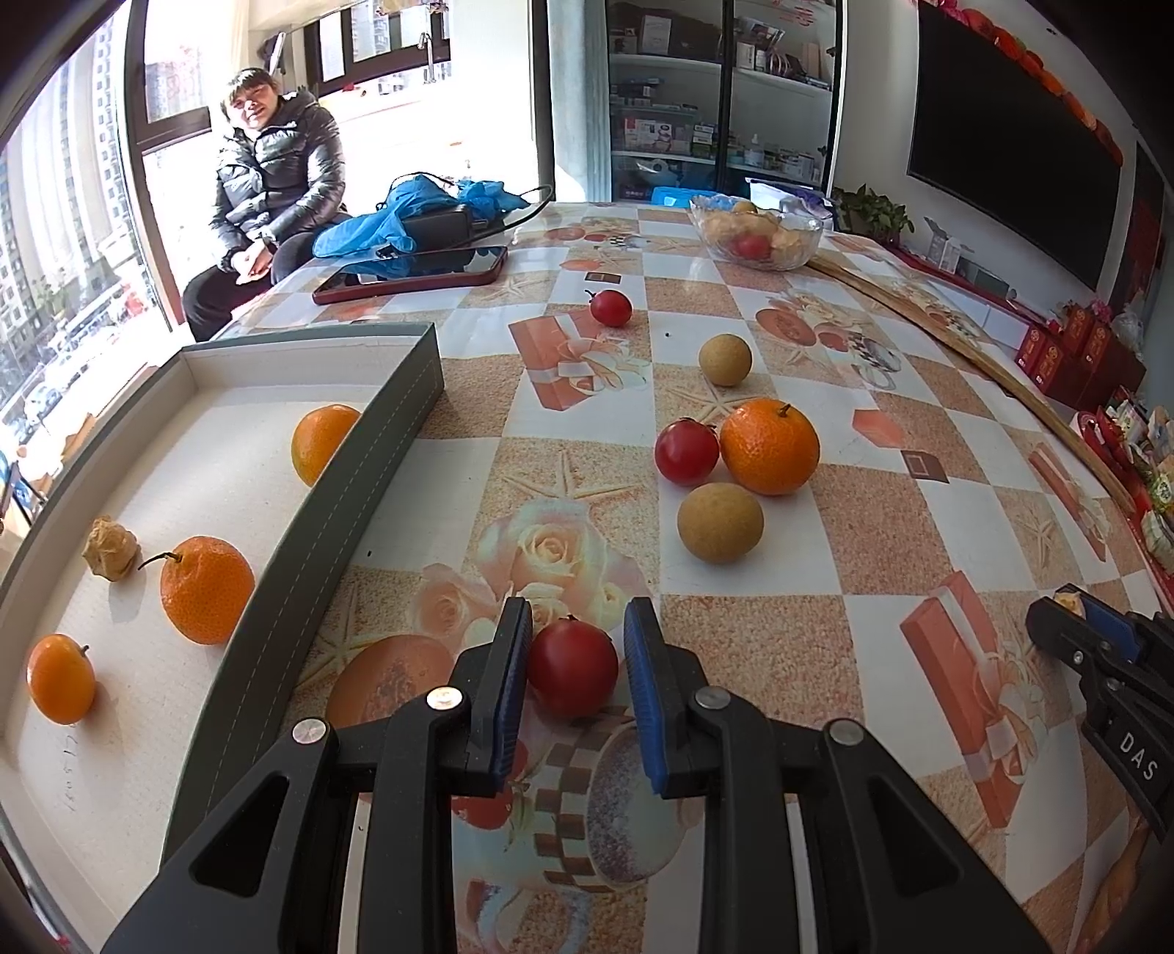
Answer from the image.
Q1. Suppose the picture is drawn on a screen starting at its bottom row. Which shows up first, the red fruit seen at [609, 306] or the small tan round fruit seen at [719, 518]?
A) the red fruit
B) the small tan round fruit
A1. B

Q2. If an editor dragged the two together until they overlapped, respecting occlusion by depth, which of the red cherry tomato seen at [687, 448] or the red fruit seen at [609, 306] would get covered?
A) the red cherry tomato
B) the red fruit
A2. B

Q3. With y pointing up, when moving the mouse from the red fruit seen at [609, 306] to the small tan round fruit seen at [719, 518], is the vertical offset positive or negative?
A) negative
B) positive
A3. A

